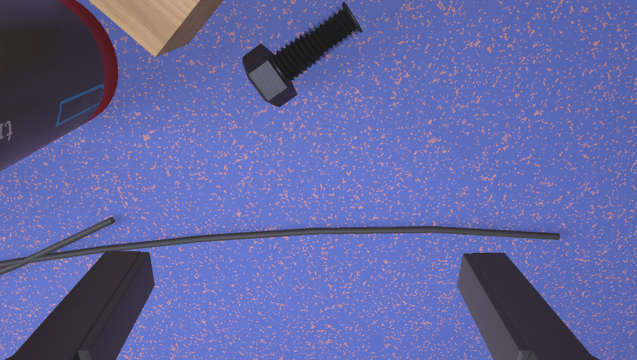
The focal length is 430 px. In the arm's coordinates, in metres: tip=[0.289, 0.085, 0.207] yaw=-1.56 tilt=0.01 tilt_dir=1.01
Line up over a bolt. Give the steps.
Bolt: at (296, 57)
Going straight down, the gripper lands at: (310, 127)
Error right in the picture ≈ -0.007 m
Error up in the picture ≈ 0.038 m
Picture right, in the arm's axes = (cos(yaw), sin(yaw)) = (cos(-1.56), sin(-1.56)) = (0.011, -1.000)
Picture up, in the arm's axes = (-sin(yaw), cos(yaw)) = (1.000, 0.011)
Move = error right * picture right + error up * picture up = -0.007 * (0.011, -1.000) + 0.038 * (1.000, 0.011) = (0.038, 0.007) m
Target = tip + move = (0.289, 0.085) + (0.038, 0.007) = (0.327, 0.092) m
Length of the move = sqrt(0.038^2 + 0.007^2) = 0.039 m
Lined up already (within 0.02 m)? 0.039 >= 0.02, so no
